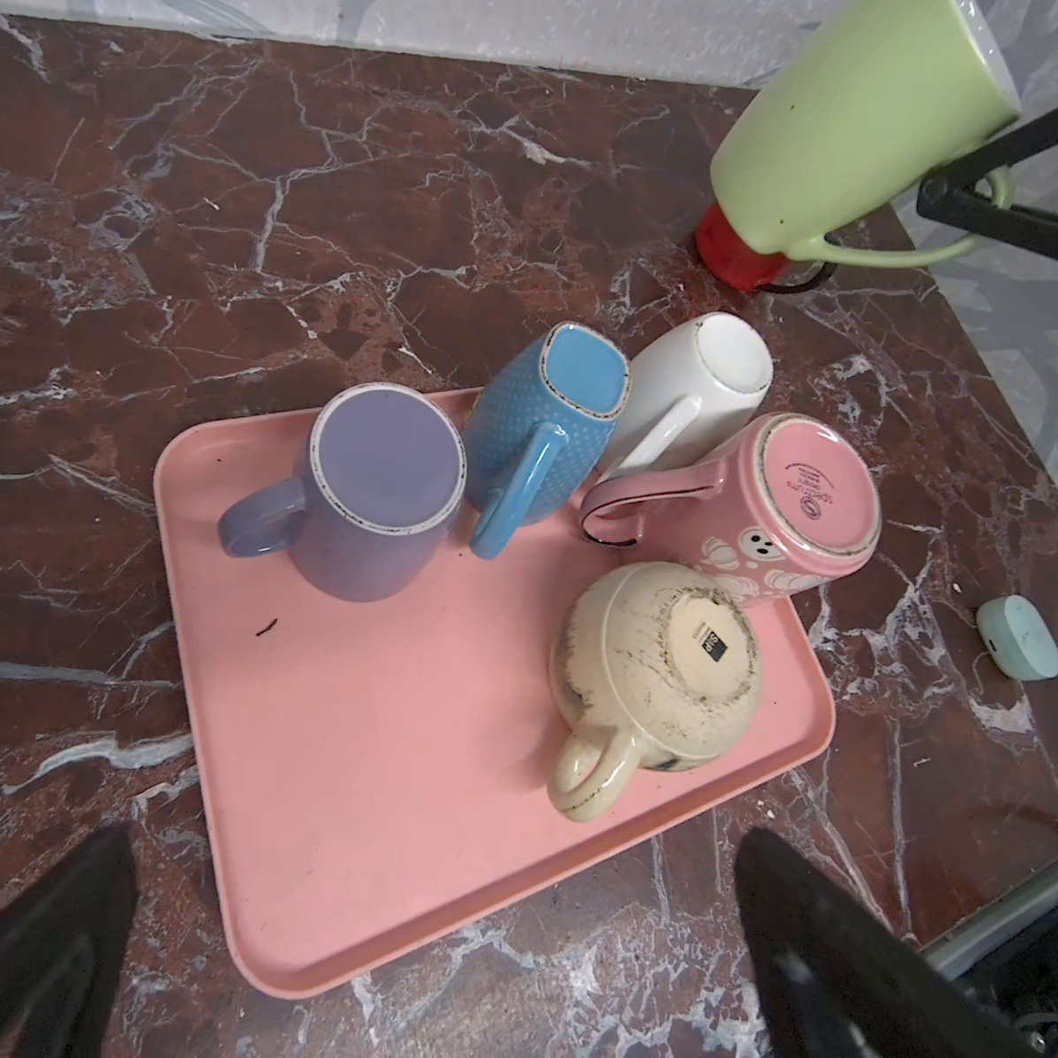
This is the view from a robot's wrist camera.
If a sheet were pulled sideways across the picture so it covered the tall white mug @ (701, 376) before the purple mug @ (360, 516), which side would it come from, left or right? right
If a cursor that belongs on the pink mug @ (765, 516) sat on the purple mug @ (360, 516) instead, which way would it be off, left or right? left
